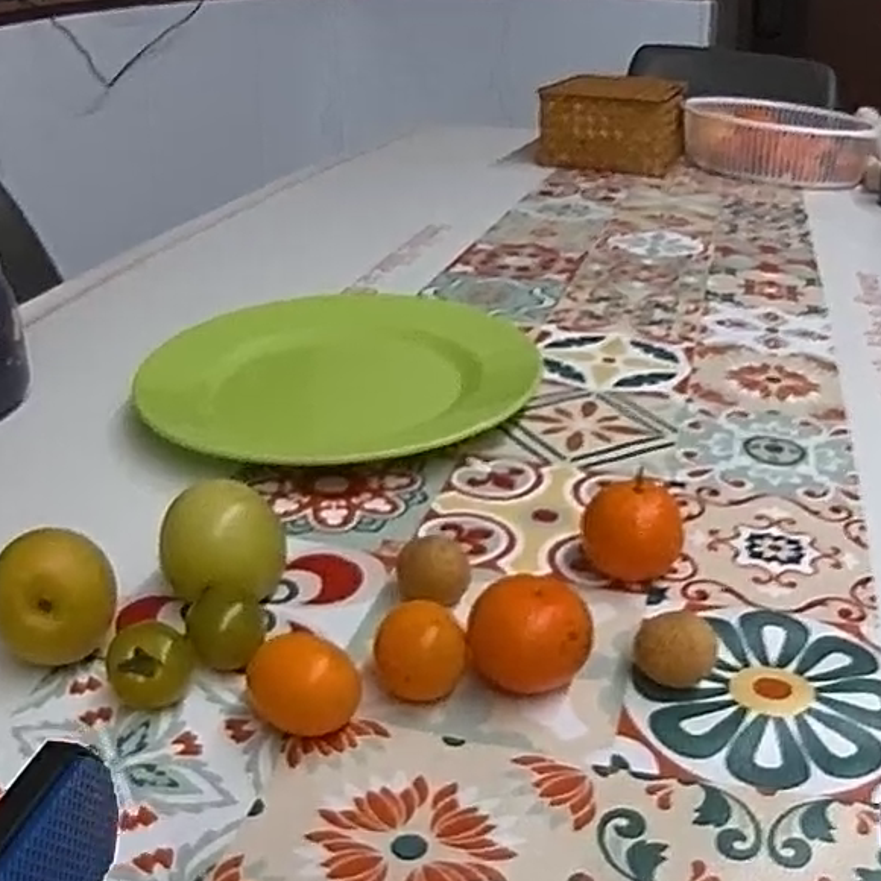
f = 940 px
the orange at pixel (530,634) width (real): 3.9 cm
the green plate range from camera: 51.1 cm
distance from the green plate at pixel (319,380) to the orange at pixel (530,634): 26.7 cm
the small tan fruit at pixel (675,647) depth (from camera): 29.8 cm
